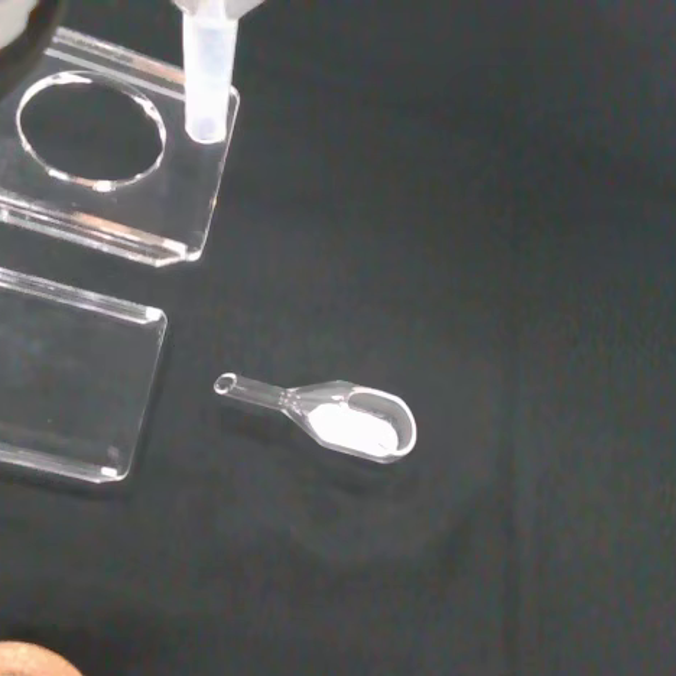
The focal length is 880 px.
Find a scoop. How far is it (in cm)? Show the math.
Position in the image: (327, 413)
Edge pixels: (216, 383), (417, 436)
Span in pixels = sqrt((417 - 216)**2 + (436 - 383)**2) = 208 px
True span ~ 10.8 cm
Depth = focal length * true span / span in pixels = 880 * 10.8 / 208 = 45.7 cm
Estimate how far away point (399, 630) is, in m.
0.420
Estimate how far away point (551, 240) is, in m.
0.568
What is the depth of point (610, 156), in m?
0.621
